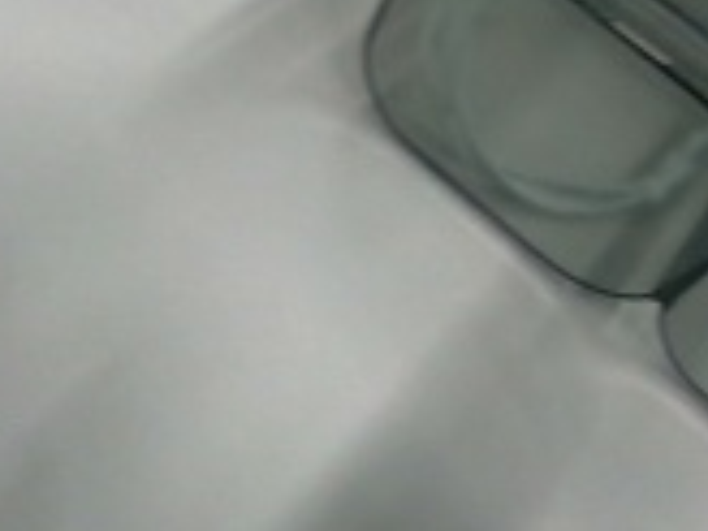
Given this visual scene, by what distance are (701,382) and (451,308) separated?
0.041 meters

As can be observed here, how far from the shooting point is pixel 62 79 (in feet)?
0.464

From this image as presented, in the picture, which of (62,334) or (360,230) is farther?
(360,230)

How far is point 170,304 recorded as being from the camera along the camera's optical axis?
0.428 feet

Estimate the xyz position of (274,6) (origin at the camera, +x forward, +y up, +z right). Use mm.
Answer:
(162, 46, -14)

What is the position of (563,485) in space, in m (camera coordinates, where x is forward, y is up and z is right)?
(0.137, -0.031, 0.030)

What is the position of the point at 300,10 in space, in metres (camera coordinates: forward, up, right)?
(0.163, 0.045, -0.010)

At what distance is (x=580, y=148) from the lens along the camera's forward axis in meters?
0.160

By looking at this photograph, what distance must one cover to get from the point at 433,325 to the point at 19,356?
0.194 ft

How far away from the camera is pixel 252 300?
13.5 centimetres

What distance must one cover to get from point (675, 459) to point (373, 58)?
0.251ft

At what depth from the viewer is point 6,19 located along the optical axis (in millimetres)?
143

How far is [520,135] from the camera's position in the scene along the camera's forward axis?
15.4 cm

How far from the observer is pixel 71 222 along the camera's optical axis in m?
0.131

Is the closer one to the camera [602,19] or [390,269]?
[602,19]

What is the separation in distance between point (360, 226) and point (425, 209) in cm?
1.2

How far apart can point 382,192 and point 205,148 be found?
0.029 m

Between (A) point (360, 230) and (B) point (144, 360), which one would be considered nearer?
(B) point (144, 360)

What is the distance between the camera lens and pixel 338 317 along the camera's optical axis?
0.453ft

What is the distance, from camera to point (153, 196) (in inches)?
5.41
